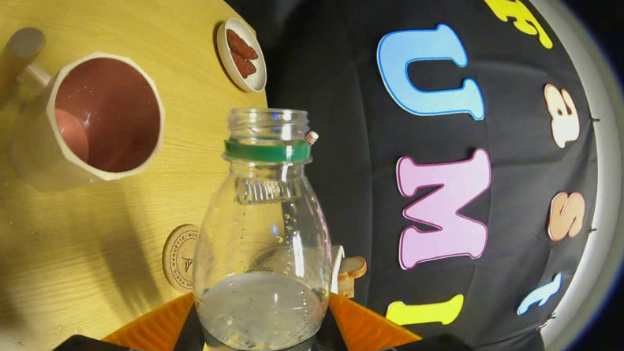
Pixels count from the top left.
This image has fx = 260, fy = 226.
1. What's the distance from my viewpoint to the bottle seen at (263, 248)?
8.9 cm.
2. In terms of depth, which comes first from the camera: the spot at (397, 158) or the spot at (213, 342)?
The spot at (213, 342).
3. How far off is the spot at (236, 98) from whoever took this picture?
50.7 cm.
